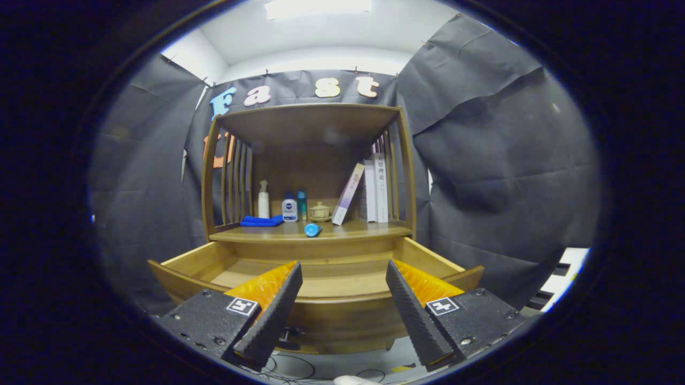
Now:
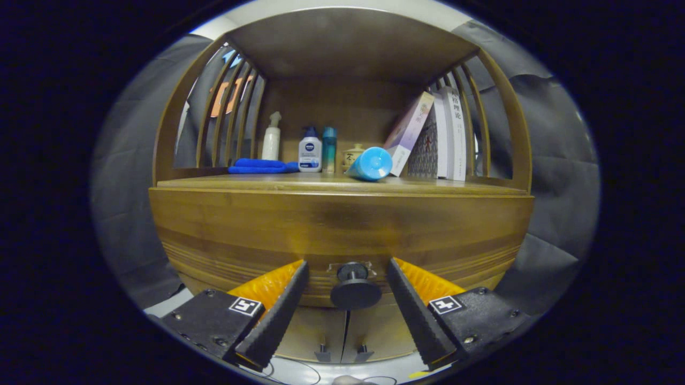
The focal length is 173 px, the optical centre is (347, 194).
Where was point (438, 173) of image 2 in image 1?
[368, 219]
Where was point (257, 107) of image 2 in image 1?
[250, 173]
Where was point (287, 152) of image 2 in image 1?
[274, 208]
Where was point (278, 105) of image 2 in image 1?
[263, 172]
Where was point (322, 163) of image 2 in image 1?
[298, 216]
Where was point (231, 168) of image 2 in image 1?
[242, 222]
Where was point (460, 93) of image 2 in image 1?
[386, 155]
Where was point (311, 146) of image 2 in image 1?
[290, 205]
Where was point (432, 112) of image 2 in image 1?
[362, 178]
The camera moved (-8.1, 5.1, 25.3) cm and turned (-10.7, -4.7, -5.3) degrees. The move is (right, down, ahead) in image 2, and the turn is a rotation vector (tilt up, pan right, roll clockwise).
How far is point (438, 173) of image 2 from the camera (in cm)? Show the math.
Same point in image 1: (368, 219)
Lens distortion: too large to triangulate
Depth ≈ 33.8 cm
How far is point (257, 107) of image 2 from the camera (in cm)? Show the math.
Same point in image 1: (250, 173)
Lens distortion: too large to triangulate
Depth ≈ 40.7 cm
